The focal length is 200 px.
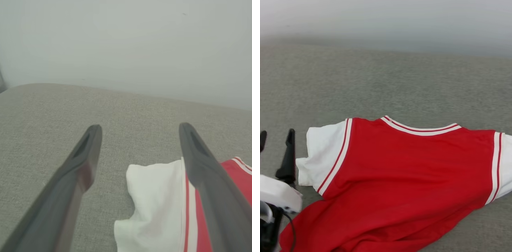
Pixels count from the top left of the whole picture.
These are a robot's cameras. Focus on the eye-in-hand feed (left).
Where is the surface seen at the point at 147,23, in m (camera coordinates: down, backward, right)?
(-0.269, -0.498, 0.055)

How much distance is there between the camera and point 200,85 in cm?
57.4

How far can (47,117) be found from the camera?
361 millimetres

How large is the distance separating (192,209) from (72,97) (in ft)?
1.04

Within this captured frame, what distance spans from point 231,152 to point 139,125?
0.530ft

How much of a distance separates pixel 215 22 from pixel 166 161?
401 millimetres

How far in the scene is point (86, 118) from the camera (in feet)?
1.19

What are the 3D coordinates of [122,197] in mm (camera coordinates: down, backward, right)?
(86, -243, -4)

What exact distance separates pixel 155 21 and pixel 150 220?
1.533 ft

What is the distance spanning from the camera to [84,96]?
436 millimetres

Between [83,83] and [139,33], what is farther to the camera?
[83,83]

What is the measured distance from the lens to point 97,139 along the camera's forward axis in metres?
0.10

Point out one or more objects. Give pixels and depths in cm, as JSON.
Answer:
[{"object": "wall", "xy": [175, 38], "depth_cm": 50.6}]

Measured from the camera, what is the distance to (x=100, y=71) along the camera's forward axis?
60.9 cm

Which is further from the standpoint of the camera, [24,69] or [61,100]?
[24,69]

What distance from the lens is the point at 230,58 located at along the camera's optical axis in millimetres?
509

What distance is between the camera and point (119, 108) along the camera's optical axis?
398mm

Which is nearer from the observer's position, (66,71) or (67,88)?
(67,88)
